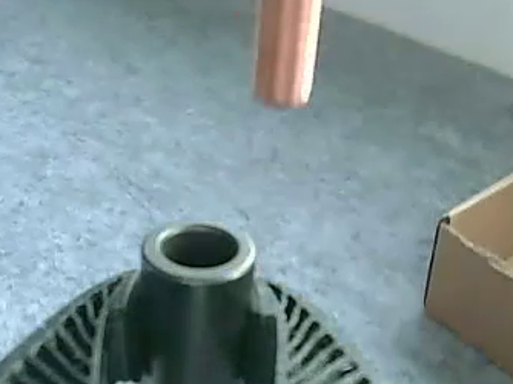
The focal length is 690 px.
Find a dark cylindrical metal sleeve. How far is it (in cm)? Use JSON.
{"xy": [195, 272], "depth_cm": 10.8}
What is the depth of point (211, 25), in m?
0.61
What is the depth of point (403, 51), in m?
0.56
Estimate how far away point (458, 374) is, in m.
0.28
